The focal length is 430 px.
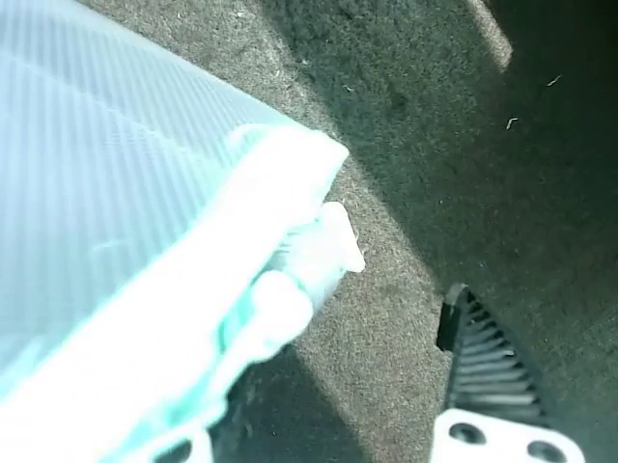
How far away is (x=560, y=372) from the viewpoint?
0.971ft

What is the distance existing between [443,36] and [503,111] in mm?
58

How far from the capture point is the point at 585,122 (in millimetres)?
278

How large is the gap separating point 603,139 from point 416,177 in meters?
0.133

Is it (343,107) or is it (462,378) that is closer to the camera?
(462,378)

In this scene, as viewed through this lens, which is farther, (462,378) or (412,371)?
(412,371)

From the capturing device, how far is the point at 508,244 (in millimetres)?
273

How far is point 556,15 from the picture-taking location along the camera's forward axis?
26.3cm

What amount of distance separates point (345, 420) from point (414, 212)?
0.130 meters

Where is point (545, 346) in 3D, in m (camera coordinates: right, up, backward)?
(0.148, -0.076, -0.290)

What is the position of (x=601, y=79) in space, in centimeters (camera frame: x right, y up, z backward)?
(17.8, 9.7, -27.6)

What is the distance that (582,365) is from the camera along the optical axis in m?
0.300

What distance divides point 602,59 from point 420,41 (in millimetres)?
126

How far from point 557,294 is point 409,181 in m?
0.130

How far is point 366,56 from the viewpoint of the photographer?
0.237 m

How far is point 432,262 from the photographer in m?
0.262

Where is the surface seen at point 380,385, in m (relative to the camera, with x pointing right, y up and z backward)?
(0.036, -0.093, -0.263)

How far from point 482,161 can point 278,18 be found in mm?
142

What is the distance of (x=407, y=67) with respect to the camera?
24.4 cm

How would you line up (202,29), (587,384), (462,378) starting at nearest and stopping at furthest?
(462,378) < (202,29) < (587,384)

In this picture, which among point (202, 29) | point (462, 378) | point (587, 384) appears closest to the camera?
point (462, 378)

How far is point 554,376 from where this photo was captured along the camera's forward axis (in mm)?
295
